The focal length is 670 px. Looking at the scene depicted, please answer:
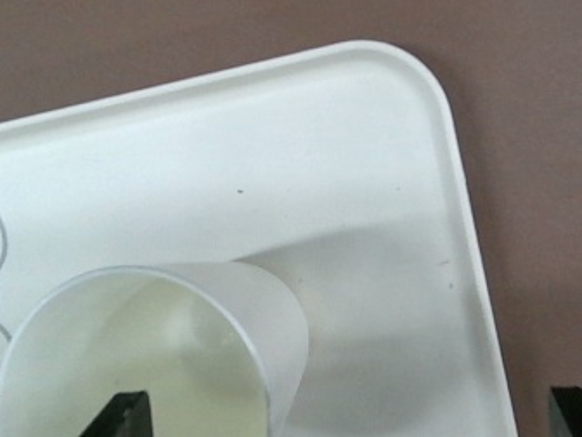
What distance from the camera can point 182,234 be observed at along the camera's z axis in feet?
0.892

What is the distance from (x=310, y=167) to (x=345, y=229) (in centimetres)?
2.7

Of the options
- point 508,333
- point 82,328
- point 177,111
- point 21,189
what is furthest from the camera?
point 21,189

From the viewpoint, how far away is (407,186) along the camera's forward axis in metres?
0.246

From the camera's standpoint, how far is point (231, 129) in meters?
0.263

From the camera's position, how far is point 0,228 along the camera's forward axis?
0.960 feet

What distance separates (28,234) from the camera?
0.950ft

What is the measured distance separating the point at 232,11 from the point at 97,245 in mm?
107

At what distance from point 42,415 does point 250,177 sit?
0.105m

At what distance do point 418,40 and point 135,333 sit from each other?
147 mm

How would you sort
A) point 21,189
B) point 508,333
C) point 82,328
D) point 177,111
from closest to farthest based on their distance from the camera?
point 82,328 → point 508,333 → point 177,111 → point 21,189

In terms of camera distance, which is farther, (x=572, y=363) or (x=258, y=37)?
(x=258, y=37)

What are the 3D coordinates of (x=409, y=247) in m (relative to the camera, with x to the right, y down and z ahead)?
(0.044, 0.011, 0.248)

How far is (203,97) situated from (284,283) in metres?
0.078

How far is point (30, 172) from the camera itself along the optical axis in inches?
11.31

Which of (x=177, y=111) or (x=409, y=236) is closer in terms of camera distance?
(x=409, y=236)

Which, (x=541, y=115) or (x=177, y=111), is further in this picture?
(x=177, y=111)

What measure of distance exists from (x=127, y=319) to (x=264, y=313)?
5.4 cm

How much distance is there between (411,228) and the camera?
0.247 metres

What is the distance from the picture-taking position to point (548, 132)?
0.234 m

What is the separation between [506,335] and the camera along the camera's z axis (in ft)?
0.799

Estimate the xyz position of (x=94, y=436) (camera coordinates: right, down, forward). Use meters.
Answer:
(-0.037, 0.041, 0.139)

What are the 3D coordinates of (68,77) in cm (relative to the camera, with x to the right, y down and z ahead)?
(-8.9, -5.8, 28.2)
